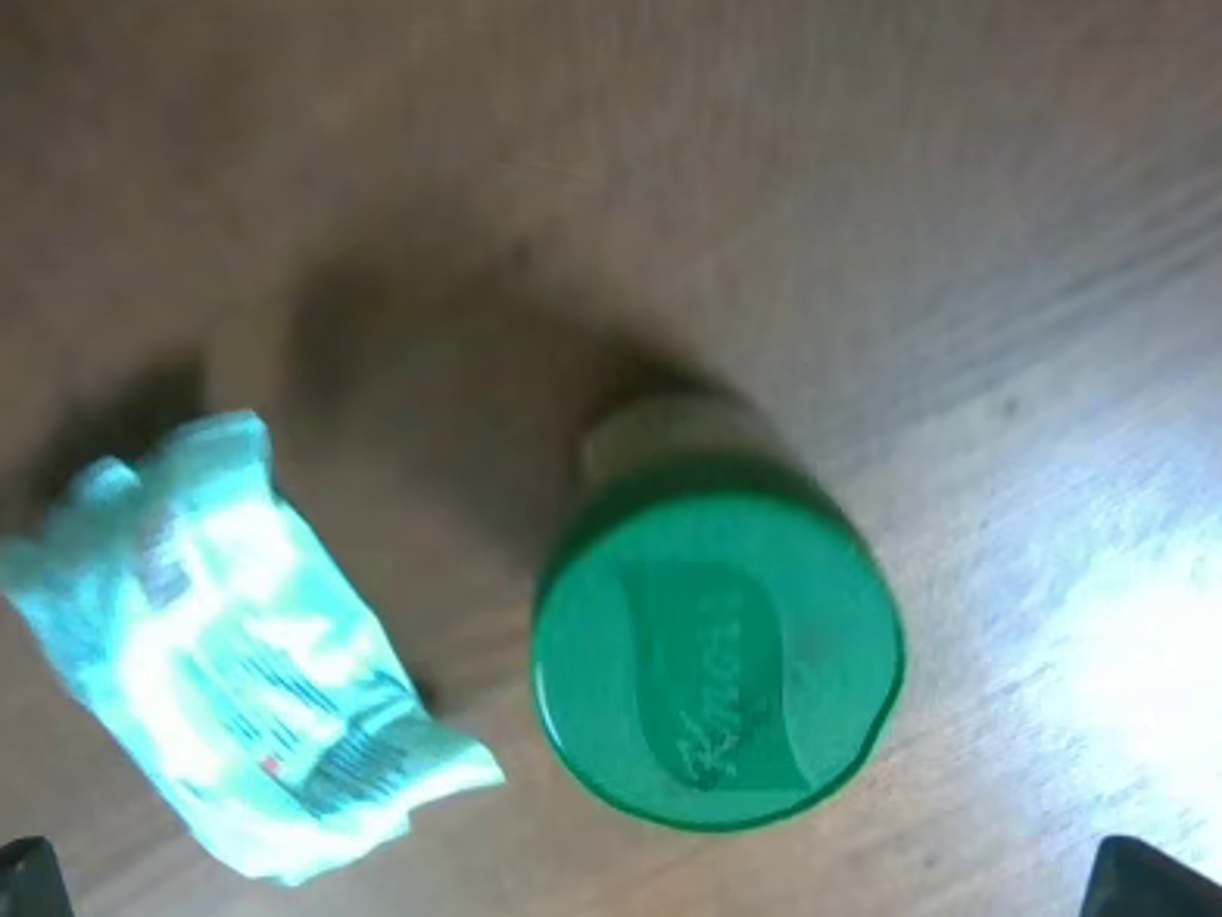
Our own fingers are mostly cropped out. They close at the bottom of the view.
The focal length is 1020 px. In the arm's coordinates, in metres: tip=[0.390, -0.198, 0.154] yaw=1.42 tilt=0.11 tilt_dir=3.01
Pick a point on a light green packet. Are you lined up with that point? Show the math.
Light green packet: pixel (207, 631)
Going straight down, the gripper lands at: (586, 579)
Error right in the image ≈ -0.087 m
Error up in the image ≈ -0.033 m
Image right, in the arm's axes = (cos(yaw), sin(yaw)) = (cos(1.42), sin(1.42)) = (0.150, 0.989)
Image up, in the arm's axes = (-sin(yaw), cos(yaw)) = (-0.989, 0.150)
Move = error right × image right + error up × image up = -0.087 × (0.150, 0.989) + (-0.033) × (-0.989, 0.150) = (0.020, -0.091) m
Goal = tip + move = (0.390, -0.198) + (0.020, -0.091) = (0.410, -0.289) m
Distance to move = √(0.020² + (-0.091)²) = 0.093 m
Lined up (within 0.02 m)? 0.093 ≥ 0.02, so no
